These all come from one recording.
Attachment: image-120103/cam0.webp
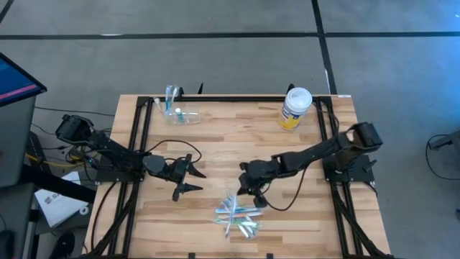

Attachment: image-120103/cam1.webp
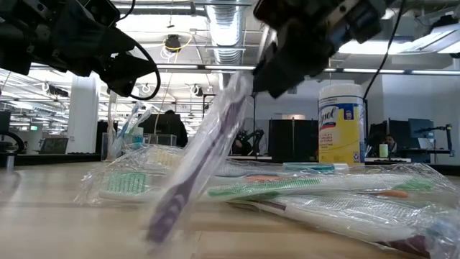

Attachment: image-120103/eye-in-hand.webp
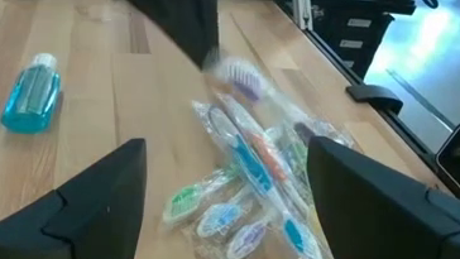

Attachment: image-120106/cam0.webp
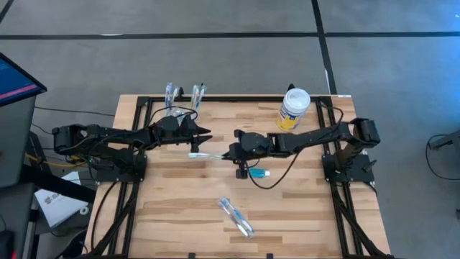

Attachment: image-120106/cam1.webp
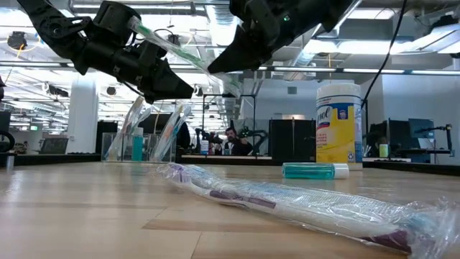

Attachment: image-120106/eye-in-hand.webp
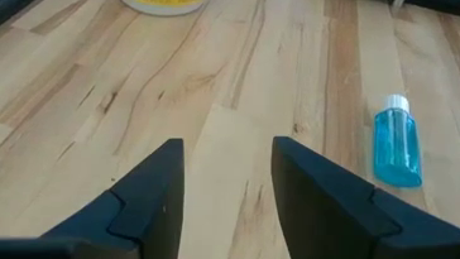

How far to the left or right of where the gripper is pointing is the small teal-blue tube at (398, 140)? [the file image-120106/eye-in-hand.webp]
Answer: Right: 150 millimetres.
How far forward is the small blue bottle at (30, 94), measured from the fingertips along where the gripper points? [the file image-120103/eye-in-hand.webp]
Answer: About 205 millimetres.
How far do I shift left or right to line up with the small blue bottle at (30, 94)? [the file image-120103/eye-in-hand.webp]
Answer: Left: 141 millimetres.
